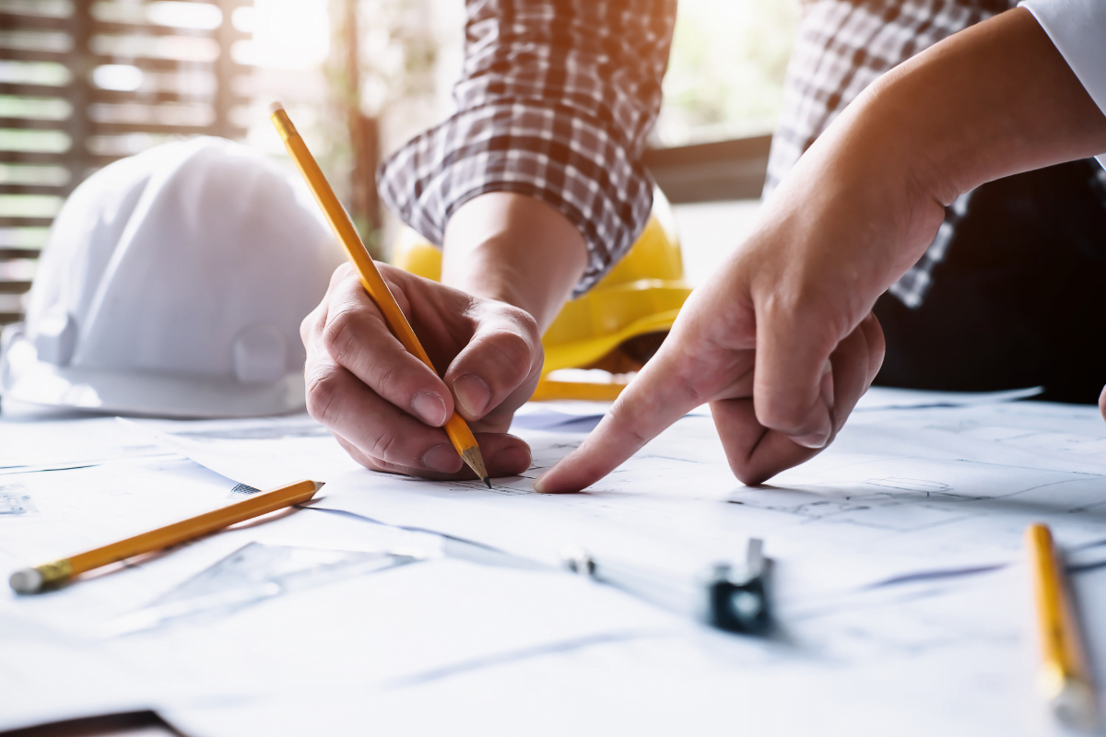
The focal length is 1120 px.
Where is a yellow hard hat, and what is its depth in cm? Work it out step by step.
Location: (606, 306)
Edge pixels: (392, 262), (681, 304)
Size in pixels = √((681 - 392)² + (304 - 262)²) = 292 px
Real size ≈ 21.1 cm
Distance = focal length · real size / size in pixels = 1120 · 21.1 / 292 = 80.9 cm
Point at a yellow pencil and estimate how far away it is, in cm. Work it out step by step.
Location: (370, 275)
Edge pixels: (273, 103), (488, 487)
Size in pixels = √((488 - 273)² + (487 - 103)²) = 440 px
Real size ≈ 16.6 cm
Distance = focal length · real size / size in pixels = 1120 · 16.6 / 440 = 42.3 cm
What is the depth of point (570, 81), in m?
0.619
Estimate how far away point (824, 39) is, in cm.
68.3
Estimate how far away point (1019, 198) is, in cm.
64.0
